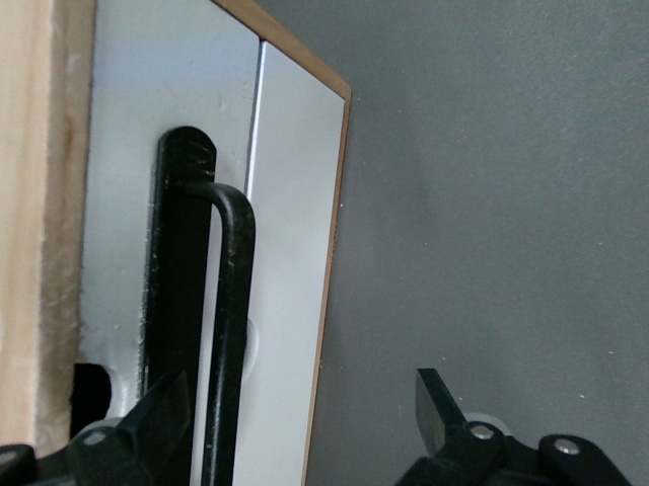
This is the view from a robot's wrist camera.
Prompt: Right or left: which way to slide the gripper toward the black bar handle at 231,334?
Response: left

